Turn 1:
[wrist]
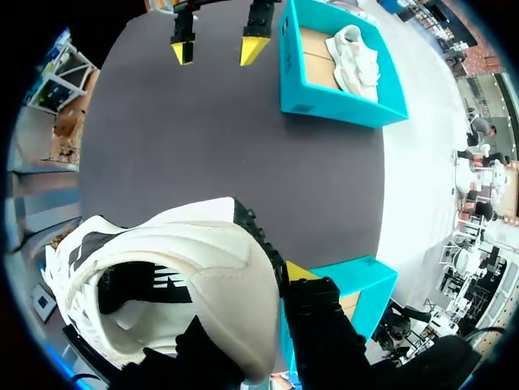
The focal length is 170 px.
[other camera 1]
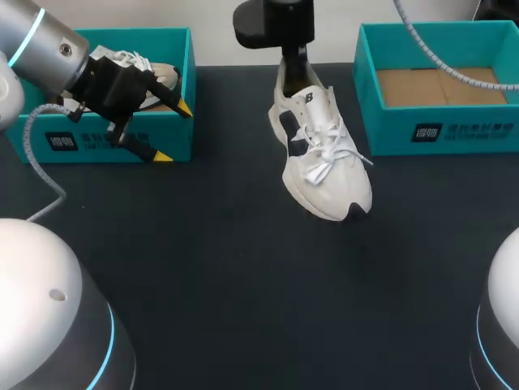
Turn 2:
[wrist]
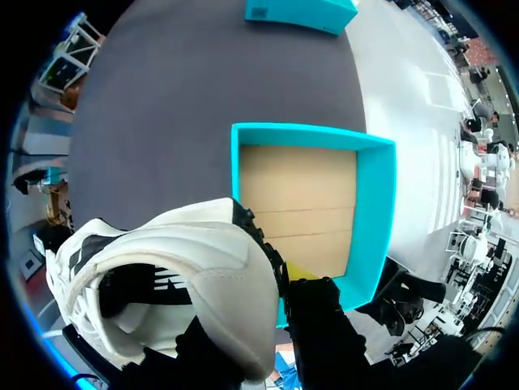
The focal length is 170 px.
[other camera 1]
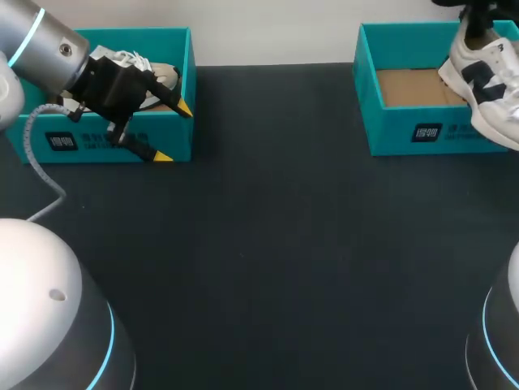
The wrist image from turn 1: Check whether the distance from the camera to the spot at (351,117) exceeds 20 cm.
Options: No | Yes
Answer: Yes
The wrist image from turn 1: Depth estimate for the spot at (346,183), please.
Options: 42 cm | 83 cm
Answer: 42 cm
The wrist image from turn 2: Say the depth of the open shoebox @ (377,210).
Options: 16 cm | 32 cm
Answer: 32 cm
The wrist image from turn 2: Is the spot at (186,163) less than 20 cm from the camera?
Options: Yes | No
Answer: No
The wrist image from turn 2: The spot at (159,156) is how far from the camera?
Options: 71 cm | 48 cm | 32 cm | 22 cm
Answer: 32 cm
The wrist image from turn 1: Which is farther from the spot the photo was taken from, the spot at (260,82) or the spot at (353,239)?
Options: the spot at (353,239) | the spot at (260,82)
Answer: the spot at (353,239)
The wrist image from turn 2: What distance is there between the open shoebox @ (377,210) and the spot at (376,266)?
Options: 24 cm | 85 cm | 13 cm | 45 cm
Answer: 13 cm
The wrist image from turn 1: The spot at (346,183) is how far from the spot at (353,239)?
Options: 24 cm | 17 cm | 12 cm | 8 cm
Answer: 17 cm
